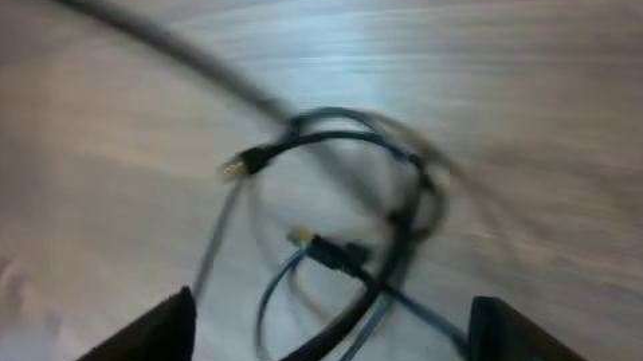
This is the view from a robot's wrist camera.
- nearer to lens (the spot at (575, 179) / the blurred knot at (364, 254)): the spot at (575, 179)
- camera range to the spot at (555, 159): 0.22 m
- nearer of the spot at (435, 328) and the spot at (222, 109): the spot at (435, 328)
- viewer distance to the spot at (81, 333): 0.57 m
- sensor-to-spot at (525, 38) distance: 0.23 m
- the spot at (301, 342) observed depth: 0.34 m
